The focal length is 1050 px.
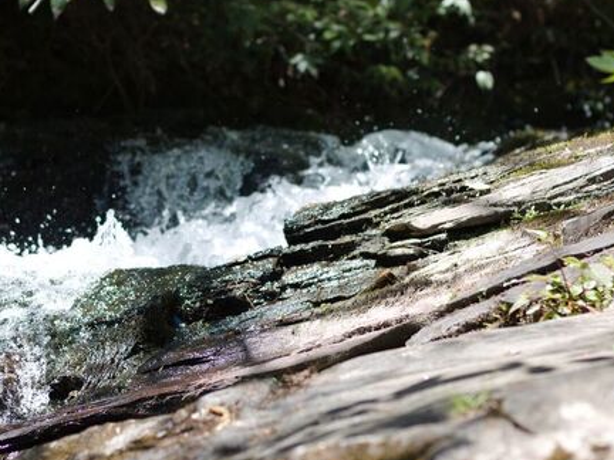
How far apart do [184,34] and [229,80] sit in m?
0.59

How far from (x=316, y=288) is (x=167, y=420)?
167cm

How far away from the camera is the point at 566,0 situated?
377 inches

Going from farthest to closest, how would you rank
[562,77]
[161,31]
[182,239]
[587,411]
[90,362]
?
[562,77], [161,31], [182,239], [90,362], [587,411]

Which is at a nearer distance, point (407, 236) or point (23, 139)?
point (407, 236)

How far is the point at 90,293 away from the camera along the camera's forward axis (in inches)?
187

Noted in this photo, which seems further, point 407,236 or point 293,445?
point 407,236

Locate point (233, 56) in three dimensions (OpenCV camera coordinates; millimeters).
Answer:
(-569, -1354, 8142)

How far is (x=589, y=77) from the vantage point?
957 cm

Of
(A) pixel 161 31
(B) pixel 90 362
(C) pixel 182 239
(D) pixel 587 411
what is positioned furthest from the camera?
(A) pixel 161 31

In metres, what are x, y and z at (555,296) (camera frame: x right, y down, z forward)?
(0.73, 0.19, 3.17)

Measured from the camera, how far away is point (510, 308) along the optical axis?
10.5ft

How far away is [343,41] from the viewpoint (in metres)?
8.34

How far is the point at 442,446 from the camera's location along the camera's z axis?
6.26 ft

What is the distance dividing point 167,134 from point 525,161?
10.7 ft

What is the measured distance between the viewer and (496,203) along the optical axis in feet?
14.3

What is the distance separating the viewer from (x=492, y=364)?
7.86 ft

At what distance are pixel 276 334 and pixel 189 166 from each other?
3711 mm

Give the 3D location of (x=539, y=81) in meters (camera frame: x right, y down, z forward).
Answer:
(2.10, -1.34, 9.62)

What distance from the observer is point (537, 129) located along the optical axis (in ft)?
28.6

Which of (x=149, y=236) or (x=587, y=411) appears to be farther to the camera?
(x=149, y=236)

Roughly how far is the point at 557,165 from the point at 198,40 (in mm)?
3954

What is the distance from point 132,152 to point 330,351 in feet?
14.7
